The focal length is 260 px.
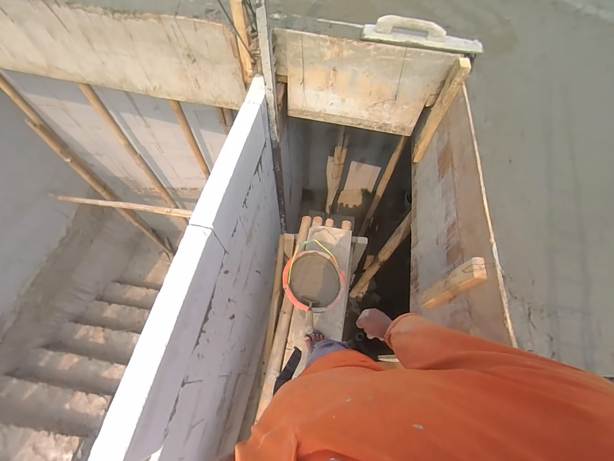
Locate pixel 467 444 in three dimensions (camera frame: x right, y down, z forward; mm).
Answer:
(100, 133, 163)

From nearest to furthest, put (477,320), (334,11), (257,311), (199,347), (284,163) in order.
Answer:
(477,320) → (199,347) → (334,11) → (257,311) → (284,163)

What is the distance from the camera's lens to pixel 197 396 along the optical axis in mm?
920

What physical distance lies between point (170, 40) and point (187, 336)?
1222 millimetres

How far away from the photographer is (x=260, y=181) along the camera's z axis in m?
1.29

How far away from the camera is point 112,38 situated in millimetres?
1188

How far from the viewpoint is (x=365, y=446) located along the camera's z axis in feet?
0.59

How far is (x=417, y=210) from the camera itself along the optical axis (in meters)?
1.21

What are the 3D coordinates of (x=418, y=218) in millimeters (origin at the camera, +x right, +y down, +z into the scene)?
(493, -54, 1159)

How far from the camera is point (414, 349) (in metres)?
0.46

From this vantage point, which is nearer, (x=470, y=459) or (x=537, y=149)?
(x=470, y=459)

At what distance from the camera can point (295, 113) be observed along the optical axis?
1.35 meters

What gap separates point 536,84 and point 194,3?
145.4 centimetres

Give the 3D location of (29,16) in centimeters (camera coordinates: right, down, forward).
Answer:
(-125.0, -96.1, 117.7)

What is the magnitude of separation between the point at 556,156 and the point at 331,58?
2.936 ft

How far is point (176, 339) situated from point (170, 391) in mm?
158

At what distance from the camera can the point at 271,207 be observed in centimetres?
162.0

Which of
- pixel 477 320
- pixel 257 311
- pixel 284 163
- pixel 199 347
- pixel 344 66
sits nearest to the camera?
pixel 477 320

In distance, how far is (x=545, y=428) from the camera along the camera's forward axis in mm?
153

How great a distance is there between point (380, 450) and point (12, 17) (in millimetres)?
2068

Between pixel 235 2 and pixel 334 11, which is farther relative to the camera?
pixel 334 11

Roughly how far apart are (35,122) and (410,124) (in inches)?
97.09

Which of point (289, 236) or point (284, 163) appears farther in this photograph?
point (284, 163)
